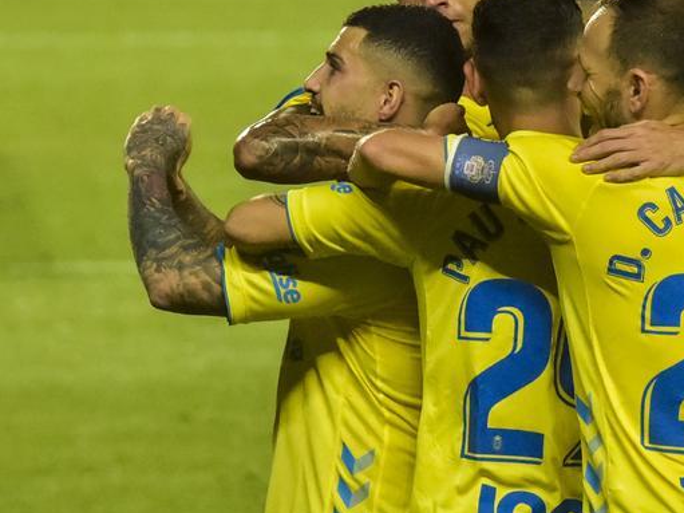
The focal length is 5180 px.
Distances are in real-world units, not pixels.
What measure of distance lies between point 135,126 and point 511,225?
1.07m

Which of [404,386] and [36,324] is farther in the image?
[36,324]

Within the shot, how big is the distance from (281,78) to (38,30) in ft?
19.3

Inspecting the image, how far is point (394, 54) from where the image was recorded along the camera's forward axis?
412 inches

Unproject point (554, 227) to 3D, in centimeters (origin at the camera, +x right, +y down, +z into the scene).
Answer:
(40, -5, 967)

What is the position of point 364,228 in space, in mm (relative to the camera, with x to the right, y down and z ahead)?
(44, -55, 10110)

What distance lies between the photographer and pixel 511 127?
10.0 m

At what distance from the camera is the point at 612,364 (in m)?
9.73

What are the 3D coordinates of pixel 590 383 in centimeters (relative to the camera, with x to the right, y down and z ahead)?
(47, 24, 978)

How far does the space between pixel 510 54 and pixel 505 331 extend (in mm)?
554

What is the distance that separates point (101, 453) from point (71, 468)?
0.43 metres

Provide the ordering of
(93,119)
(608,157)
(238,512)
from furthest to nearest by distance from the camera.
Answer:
(93,119) > (238,512) > (608,157)

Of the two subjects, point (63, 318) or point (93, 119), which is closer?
point (63, 318)

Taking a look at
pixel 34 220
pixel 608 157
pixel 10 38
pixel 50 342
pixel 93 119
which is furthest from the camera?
pixel 10 38

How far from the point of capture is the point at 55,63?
39310 mm

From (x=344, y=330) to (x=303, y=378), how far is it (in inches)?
6.6

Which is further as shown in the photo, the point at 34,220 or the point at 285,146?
the point at 34,220

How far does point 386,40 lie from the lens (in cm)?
1045

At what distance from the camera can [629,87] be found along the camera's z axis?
988 centimetres

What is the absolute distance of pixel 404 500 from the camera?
10.5 m

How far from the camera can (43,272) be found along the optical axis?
27.0 metres

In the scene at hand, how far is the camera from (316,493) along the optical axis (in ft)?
34.9

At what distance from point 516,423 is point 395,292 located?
63 centimetres
